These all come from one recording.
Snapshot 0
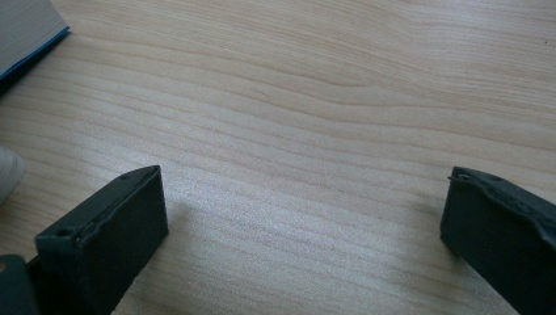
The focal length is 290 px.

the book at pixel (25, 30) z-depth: 119 millimeters.
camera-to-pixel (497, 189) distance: 67 millimeters.
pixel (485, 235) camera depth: 68 millimeters.
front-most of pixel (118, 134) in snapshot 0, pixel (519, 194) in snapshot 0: Pixel (519, 194) in snapshot 0.
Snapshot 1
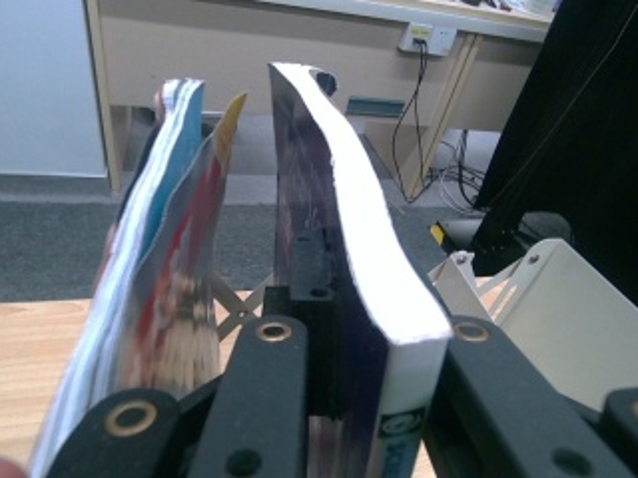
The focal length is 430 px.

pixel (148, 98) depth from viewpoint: 1337 millimeters.
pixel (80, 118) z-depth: 1323 millimeters.
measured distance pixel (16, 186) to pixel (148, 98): 558 millimeters.
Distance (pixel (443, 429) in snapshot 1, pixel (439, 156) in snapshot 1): 2050 millimeters.
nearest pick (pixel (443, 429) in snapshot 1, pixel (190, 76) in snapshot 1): Pixel (443, 429) in snapshot 1.
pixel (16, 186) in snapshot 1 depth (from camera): 1411 millimeters.
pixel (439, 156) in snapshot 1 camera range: 2006 millimeters.
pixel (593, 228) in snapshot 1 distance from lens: 1505 millimeters.
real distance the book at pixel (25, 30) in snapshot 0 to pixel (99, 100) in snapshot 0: 42 millimeters.
